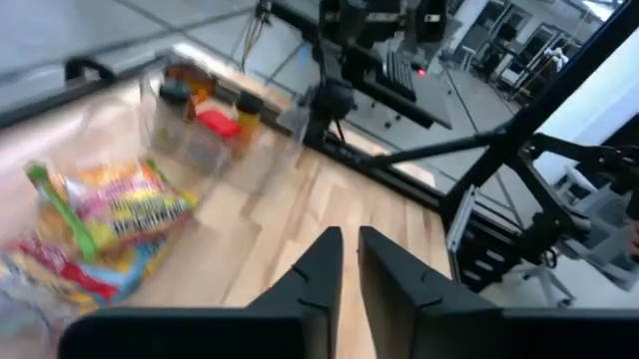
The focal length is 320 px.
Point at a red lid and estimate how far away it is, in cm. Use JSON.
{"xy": [212, 118], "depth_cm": 50.3}
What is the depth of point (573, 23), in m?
4.940
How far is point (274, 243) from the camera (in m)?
0.488
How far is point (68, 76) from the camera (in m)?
0.560
